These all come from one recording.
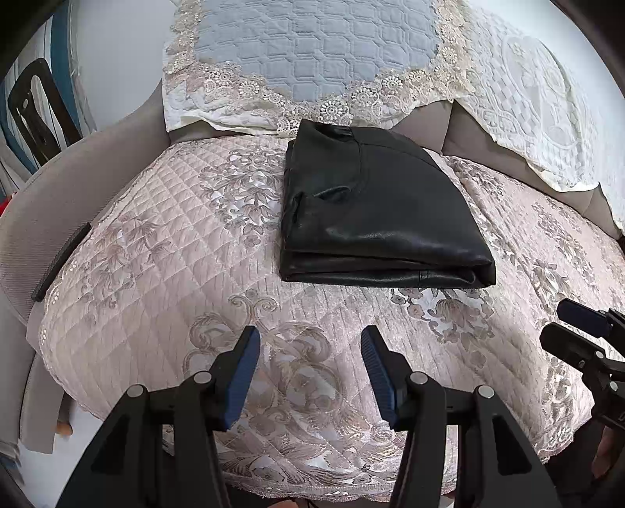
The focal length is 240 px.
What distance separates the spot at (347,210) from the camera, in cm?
roughly 18.6 cm

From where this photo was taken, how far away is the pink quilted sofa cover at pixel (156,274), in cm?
roughly 20.7 cm

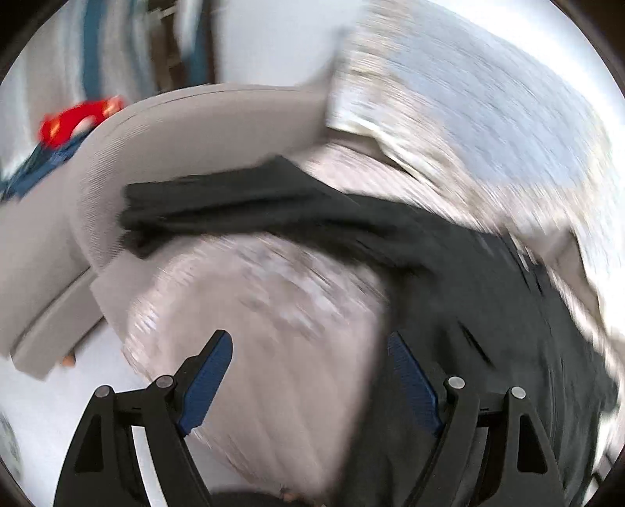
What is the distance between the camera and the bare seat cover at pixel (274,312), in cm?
roughly 19.2 cm

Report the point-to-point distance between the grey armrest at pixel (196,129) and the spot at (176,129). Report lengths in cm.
roughly 3.1 cm

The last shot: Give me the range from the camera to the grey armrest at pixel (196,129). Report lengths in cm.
roughly 26.0 cm

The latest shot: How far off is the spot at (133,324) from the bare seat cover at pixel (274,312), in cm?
roughly 12.7 cm

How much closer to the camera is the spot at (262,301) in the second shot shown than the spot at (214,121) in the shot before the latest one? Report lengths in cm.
23.1 cm

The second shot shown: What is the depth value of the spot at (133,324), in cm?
roughly 16.1 cm

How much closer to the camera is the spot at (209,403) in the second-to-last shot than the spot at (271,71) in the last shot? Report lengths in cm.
73.6 cm

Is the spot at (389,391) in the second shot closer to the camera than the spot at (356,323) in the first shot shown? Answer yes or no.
yes

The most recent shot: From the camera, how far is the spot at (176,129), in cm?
roughly 23.6 cm

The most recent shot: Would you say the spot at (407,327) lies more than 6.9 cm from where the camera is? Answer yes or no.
yes

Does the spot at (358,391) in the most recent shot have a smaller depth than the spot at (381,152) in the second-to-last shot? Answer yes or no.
yes

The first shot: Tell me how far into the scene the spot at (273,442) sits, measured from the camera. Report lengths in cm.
roughly 12.9 cm

